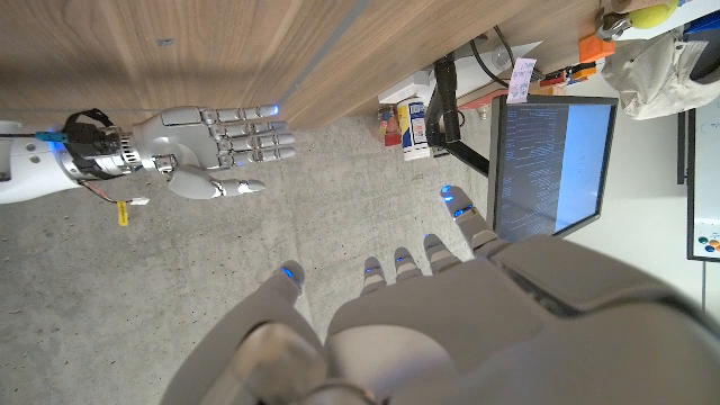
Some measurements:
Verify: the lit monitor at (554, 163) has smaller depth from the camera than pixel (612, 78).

Yep.

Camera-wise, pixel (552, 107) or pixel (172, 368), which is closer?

Pixel (552, 107).

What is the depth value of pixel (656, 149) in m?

Approx. 1.371 m.

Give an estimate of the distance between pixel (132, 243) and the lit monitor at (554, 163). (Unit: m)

Approx. 1.136 m.

